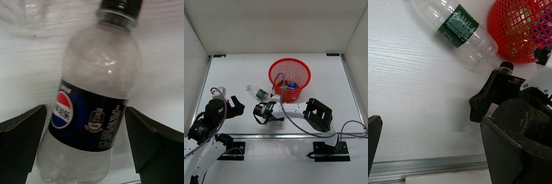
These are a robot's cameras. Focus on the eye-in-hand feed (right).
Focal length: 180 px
(1) What distance is the metal rail seen at (426,165) from the robot's fingertips, in inches? A rough figure will do.
Solution: 9 in.
